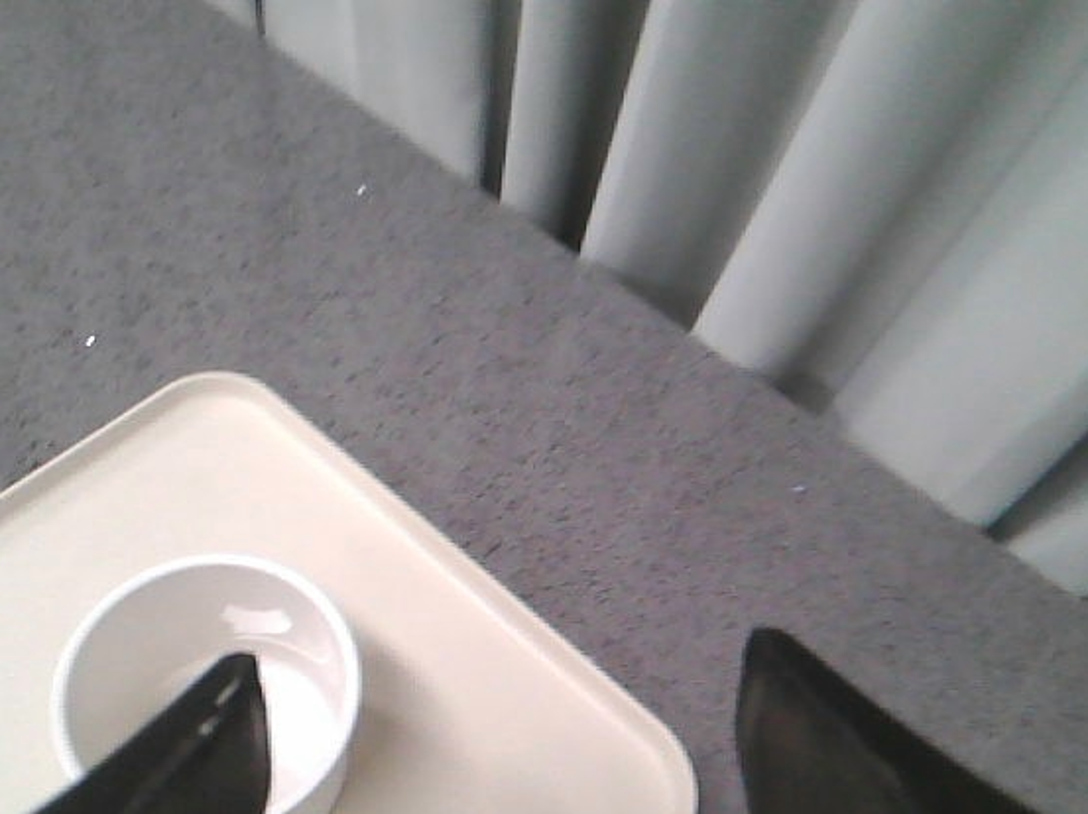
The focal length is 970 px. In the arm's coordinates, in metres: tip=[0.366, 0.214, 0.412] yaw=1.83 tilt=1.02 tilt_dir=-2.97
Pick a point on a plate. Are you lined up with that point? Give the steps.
Plate: at (465, 748)
Where the gripper would land, going straight down: below the image
Offset right in the image ≈ 0.017 m
Offset up in the image ≈ 0.099 m
Image right, in the arm's axes = (cos(yaw), sin(yaw)) = (cos(1.83), sin(1.83)) = (-0.256, 0.967)
Image up, in the arm's axes = (-sin(yaw), cos(yaw)) = (-0.967, -0.256)
Move = offset right × image right + offset up × image up = 0.017 × (-0.256, 0.967) + 0.099 × (-0.967, -0.256) = (-0.100, -0.009) m
New position = tip + move = (0.366, 0.214) + (-0.100, -0.009) = (0.266, 0.205) m
Distance to move = √((-0.100)² + (-0.009)²) = 0.100 m
Lined up (within 0.02 m)? 0.100 ≥ 0.02, so no
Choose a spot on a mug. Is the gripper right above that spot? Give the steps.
Mug: at (128, 679)
Where the gripper would land, going straight down: below the image
Offset right in the image ≈ -0.114 m
Offset up in the image ≈ 0.110 m
Image right, in the arm's axes = (cos(yaw), sin(yaw)) = (cos(1.83), sin(1.83)) = (-0.256, 0.967)
Image up, in the arm's axes = (-sin(yaw), cos(yaw)) = (-0.967, -0.256)
Move = offset right × image right + offset up × image up = -0.114 × (-0.256, 0.967) + 0.110 × (-0.967, -0.256) = (-0.077, -0.138) m
New position = tip + move = (0.366, 0.214) + (-0.077, -0.138) = (0.289, 0.076) m
Distance to move = √((-0.077)² + (-0.138)²) = 0.158 m
Lined up (within 0.02 m)? 0.158 ≥ 0.02, so no
